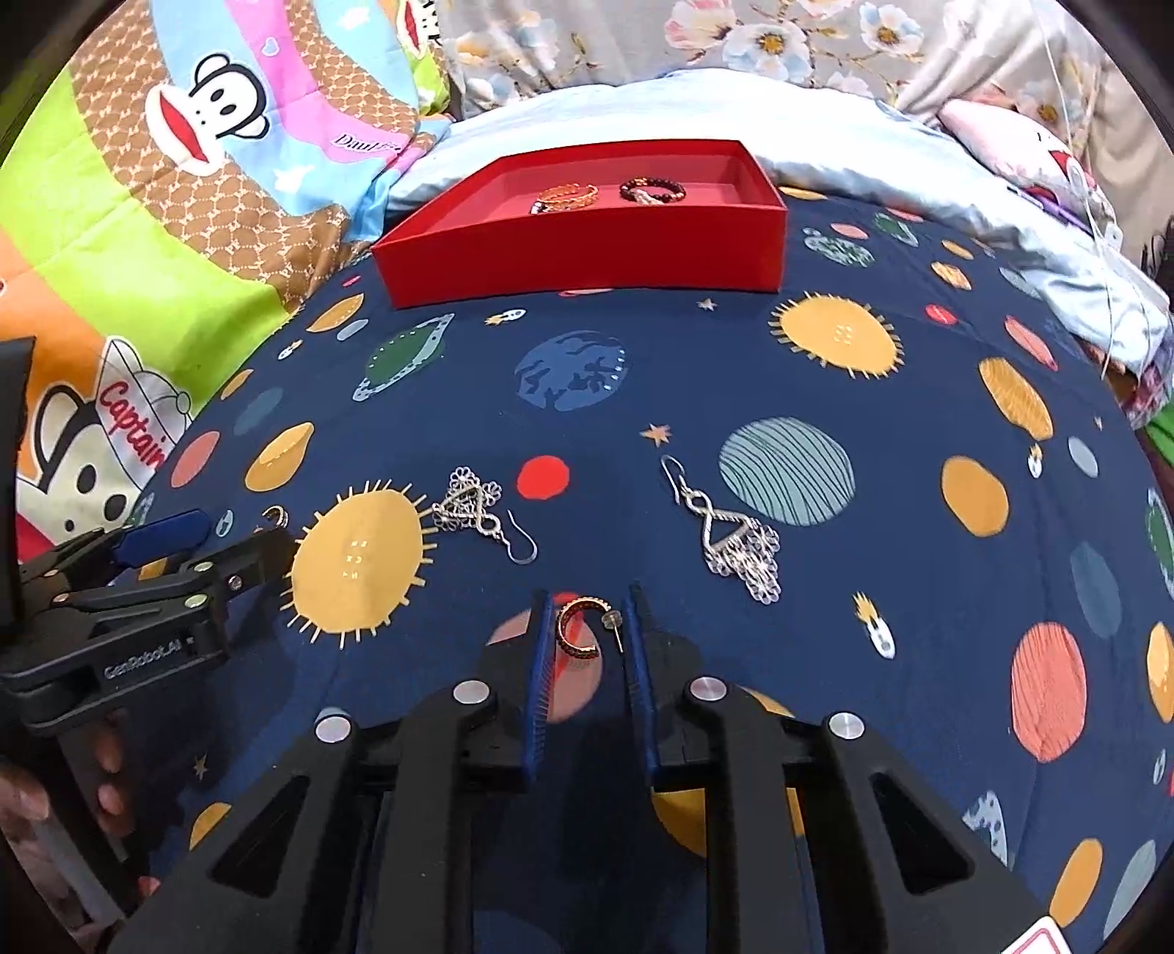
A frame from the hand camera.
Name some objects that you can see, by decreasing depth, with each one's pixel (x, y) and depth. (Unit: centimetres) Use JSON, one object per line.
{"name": "beaded bracelet", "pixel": [568, 197], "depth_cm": 36.3}
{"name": "beaded bracelet", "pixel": [634, 189], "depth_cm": 35.6}
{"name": "red box", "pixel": [479, 238], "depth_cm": 21.6}
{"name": "silver dangle earring", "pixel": [466, 504], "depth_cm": 16.0}
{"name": "silver dangle earring", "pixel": [748, 552], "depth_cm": 13.2}

